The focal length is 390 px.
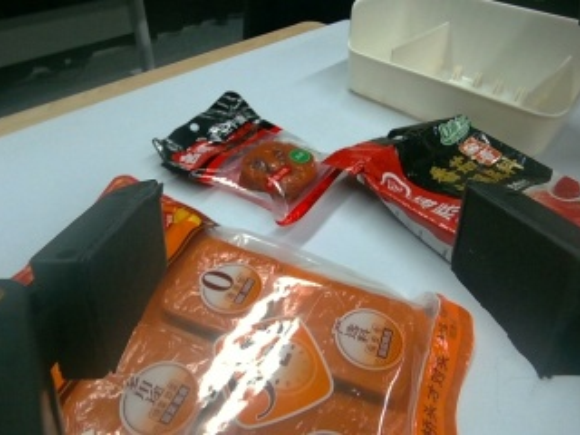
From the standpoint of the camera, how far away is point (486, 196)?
0.296ft

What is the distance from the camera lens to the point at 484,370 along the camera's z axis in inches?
8.54

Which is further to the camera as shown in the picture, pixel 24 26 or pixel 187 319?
pixel 24 26

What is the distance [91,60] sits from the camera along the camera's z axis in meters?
2.053

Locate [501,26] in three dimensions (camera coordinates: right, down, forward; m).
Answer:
(0.230, -0.208, 0.428)

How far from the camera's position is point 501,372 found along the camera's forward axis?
21.7 centimetres

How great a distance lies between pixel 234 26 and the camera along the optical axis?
2.552 metres

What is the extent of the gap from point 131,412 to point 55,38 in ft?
5.860

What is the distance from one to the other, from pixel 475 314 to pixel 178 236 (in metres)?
0.194

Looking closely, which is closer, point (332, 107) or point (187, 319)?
point (187, 319)

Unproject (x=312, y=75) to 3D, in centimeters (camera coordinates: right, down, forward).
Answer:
(2.8, -17.6, 48.7)

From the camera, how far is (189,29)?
247.1cm

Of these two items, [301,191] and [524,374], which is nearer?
[524,374]

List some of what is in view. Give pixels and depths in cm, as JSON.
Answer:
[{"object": "orange packet", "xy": [265, 334], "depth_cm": 20.1}]

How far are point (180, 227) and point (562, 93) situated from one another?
1.334 feet

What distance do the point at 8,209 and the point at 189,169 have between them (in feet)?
0.443

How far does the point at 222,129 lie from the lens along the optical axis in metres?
0.361

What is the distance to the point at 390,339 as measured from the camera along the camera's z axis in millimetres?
201
